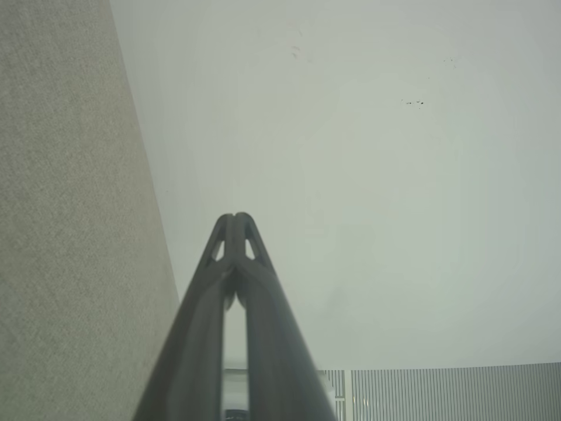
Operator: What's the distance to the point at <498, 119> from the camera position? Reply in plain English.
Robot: The camera is 629mm from the point at <498, 119>.
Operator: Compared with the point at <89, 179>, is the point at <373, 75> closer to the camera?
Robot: no
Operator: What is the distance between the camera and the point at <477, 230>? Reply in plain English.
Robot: I'd estimate 784mm.
